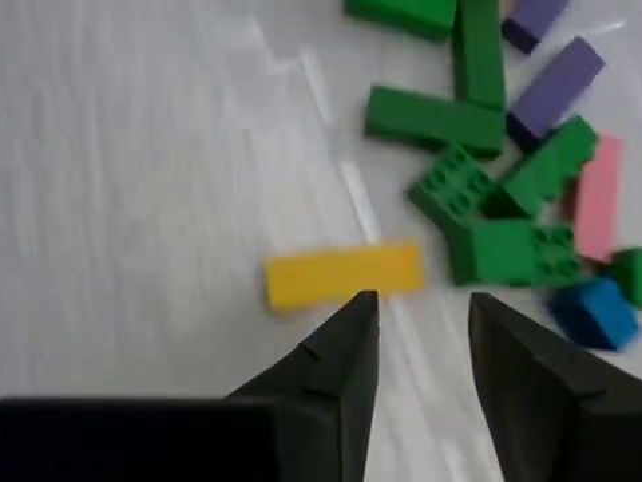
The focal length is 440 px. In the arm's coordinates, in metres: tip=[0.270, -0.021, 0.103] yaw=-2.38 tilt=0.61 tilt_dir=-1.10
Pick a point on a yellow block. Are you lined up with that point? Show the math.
Yellow block: at (343, 279)
Going straight down, the gripper lands at: (360, 327)
Error right in the picture ≈ -0.010 m
Error up in the picture ≈ 0.021 m
Picture right, in the arm's axes = (cos(yaw), sin(yaw)) = (cos(-2.38), sin(-2.38)) = (-0.724, -0.690)
Picture up, in the arm's axes = (-sin(yaw), cos(yaw)) = (0.690, -0.724)
Move = error right × picture right + error up × picture up = -0.010 × (-0.724, -0.690) + 0.021 × (0.690, -0.724) = (0.022, -0.008) m
Goal = tip + move = (0.270, -0.021) + (0.022, -0.008) = (0.292, -0.029) m
Distance to move = √(0.022² + (-0.008)²) = 0.023 m
Lined up (within 0.02 m)? 0.023 ≥ 0.02, so no
